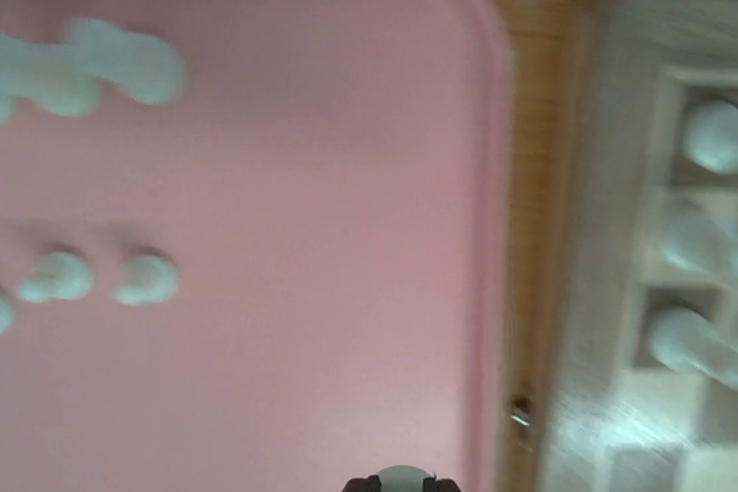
- proximity winner the pink tray vs the small cream-white pawn at x=0, y=313: small cream-white pawn
- the small white pawn at x=63, y=275_width (centimeters): 1.9
